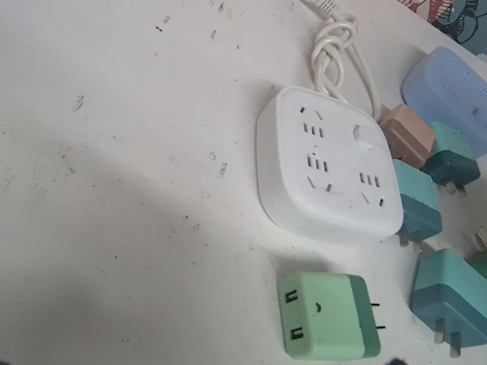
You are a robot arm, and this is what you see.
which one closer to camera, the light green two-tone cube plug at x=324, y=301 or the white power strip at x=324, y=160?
light green two-tone cube plug
